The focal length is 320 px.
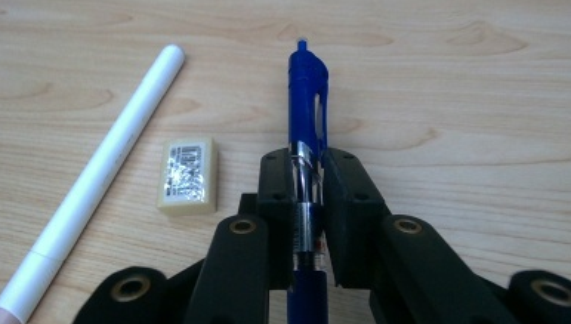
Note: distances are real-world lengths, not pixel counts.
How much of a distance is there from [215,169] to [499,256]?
11.8cm

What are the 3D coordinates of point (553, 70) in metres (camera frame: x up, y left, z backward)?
(0.045, -0.133, -0.163)

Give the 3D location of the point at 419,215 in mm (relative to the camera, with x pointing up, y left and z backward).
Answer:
(-22, -54, -132)

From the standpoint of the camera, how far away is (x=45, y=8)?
0.22 metres

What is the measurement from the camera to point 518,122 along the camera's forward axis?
150 mm

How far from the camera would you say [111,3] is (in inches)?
8.46

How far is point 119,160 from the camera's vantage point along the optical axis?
0.480 ft

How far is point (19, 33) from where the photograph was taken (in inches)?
8.13

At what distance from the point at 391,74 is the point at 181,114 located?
111 millimetres

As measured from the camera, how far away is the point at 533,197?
13.3cm

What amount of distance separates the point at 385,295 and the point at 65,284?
127 millimetres

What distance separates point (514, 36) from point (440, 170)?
97mm

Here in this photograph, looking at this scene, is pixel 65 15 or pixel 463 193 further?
pixel 65 15

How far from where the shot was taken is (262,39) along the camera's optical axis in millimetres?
187

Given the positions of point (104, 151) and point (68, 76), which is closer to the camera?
point (104, 151)

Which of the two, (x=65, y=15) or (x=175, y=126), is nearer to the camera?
(x=175, y=126)

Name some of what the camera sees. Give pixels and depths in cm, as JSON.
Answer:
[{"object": "small eraser", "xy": [187, 175], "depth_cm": 13.4}, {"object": "white pen", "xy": [95, 181], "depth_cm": 13.8}, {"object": "blue pen", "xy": [306, 111], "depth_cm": 11.4}]

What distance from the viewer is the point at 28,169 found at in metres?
0.15
